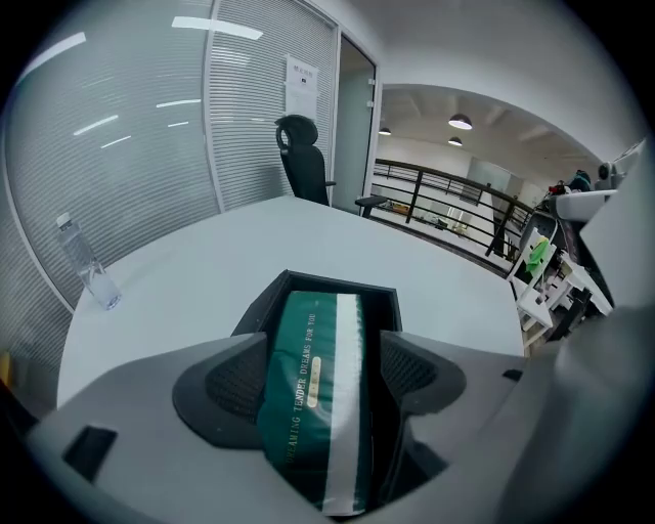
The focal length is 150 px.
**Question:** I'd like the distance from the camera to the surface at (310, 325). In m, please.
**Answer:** 0.118 m

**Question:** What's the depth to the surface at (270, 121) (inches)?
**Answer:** 30.0 in

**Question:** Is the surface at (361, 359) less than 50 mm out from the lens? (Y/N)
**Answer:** N

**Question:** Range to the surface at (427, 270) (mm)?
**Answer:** 325 mm

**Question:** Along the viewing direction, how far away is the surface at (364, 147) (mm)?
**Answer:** 1830 mm

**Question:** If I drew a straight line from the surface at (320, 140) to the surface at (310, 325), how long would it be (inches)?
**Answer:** 59.2 in

